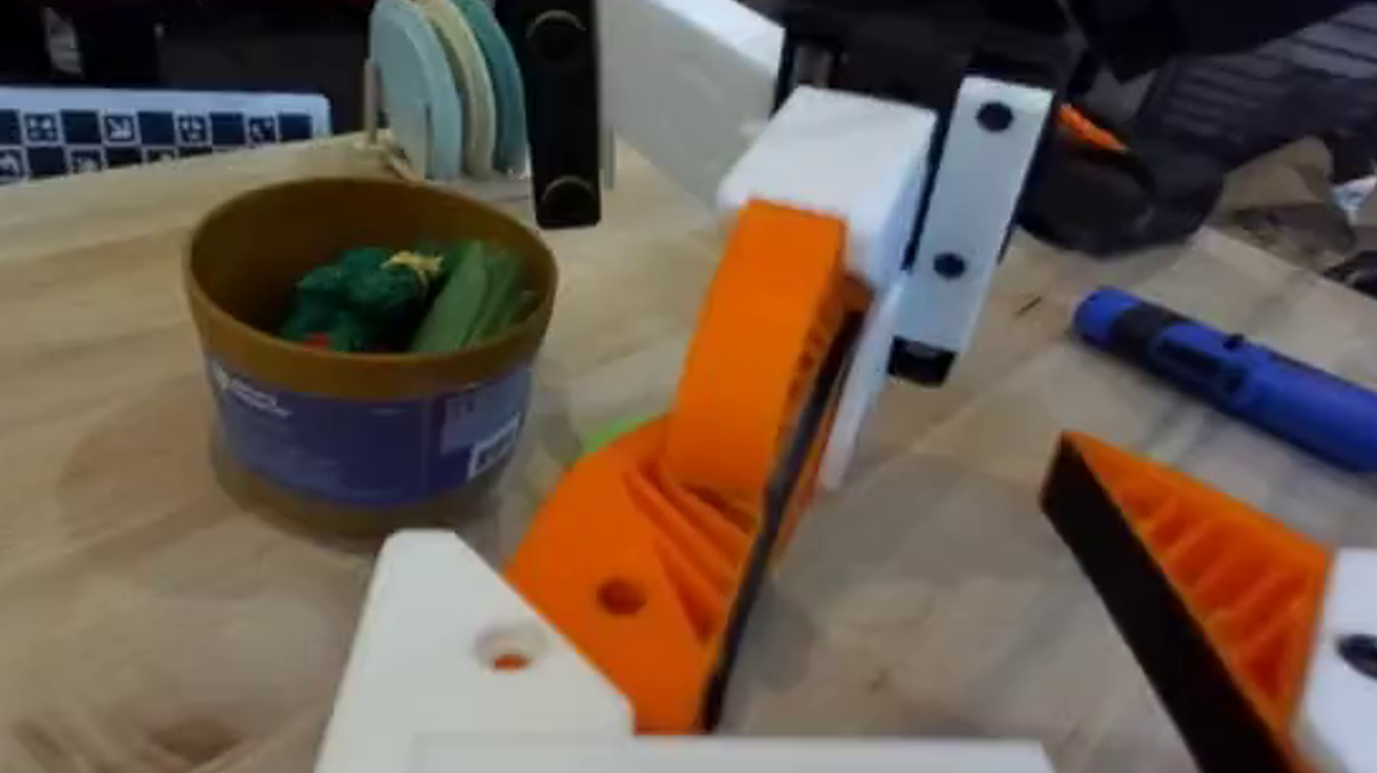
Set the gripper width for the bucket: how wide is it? 11.0 centimetres
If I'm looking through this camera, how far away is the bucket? 31.2 centimetres
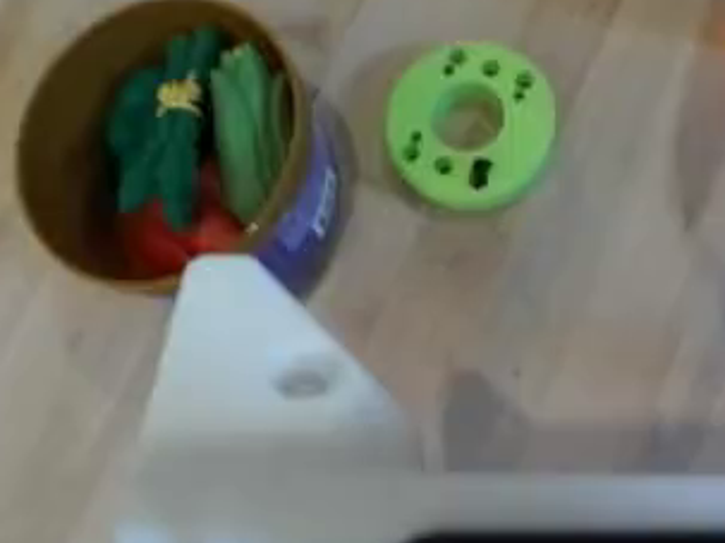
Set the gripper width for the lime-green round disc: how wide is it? 8.8 centimetres
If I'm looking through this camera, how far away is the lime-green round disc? 44.1 centimetres
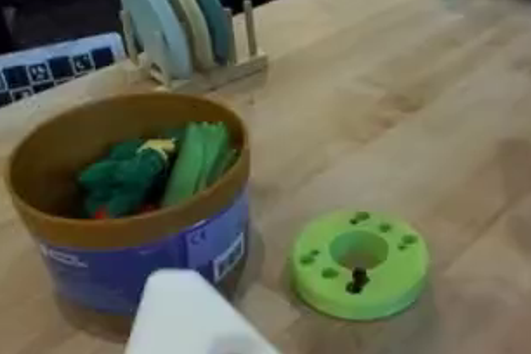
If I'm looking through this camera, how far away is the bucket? 31.3 centimetres
